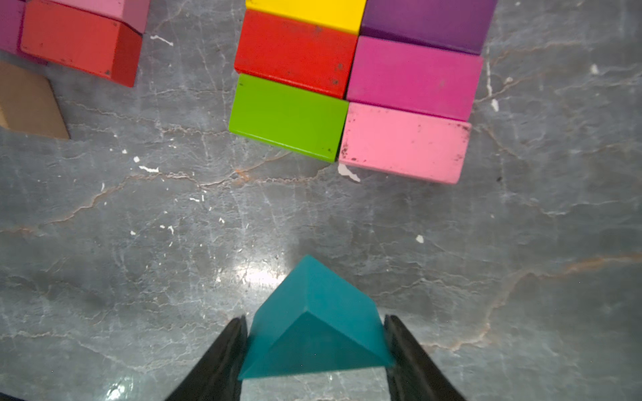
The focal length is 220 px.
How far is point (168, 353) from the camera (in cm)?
15.1
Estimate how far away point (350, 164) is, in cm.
12.0
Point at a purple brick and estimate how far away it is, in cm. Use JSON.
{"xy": [446, 24], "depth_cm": 10.8}
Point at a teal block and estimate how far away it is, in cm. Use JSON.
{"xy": [317, 329], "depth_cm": 7.3}
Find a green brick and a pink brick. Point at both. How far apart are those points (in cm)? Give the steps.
Green brick: pixel (291, 117), depth ~ 11.8 cm
Pink brick: pixel (393, 141), depth ~ 11.3 cm
Difference across the image ~ 5.4 cm
Depth difference = 11.8 - 11.3 = 0.5 cm
Straight-line distance = sqrt(difference across the image**2 + depth difference**2) = sqrt(5.4**2 + 0.5**2) = 5.4 cm
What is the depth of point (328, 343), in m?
0.075
